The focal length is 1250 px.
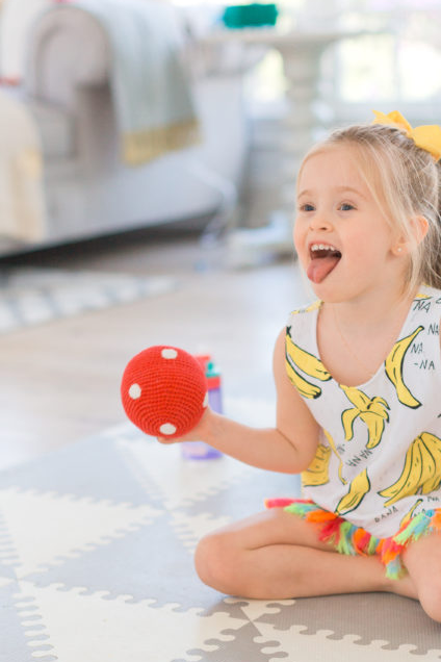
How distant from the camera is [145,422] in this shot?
126 cm

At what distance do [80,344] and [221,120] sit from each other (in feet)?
5.90

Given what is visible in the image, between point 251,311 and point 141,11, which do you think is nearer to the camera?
point 251,311

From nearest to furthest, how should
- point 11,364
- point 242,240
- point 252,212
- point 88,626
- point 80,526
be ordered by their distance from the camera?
point 88,626 → point 80,526 → point 11,364 → point 242,240 → point 252,212

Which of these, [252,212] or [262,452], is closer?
[262,452]

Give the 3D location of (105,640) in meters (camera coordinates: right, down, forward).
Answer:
(-0.12, 0.31, 1.23)

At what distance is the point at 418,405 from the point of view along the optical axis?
129 cm

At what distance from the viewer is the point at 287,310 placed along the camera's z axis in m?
3.06

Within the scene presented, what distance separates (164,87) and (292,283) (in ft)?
2.83

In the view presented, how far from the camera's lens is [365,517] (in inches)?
52.7

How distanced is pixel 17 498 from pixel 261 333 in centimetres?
116

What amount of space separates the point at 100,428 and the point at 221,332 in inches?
30.6

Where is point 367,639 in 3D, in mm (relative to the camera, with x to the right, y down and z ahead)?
(145, 303, 1209)

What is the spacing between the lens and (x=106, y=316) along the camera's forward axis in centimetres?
309

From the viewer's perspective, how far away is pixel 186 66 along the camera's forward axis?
4063 millimetres

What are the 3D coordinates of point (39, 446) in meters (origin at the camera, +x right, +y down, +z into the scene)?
(-0.29, 0.18, 2.00)

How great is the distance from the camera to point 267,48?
4.27m

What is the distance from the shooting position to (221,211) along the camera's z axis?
15.2ft

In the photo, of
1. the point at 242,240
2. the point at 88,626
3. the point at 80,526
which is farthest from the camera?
the point at 242,240

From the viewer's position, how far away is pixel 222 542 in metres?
1.34

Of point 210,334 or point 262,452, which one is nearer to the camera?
point 262,452

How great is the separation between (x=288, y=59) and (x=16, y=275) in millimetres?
1043

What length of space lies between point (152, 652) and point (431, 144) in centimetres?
60
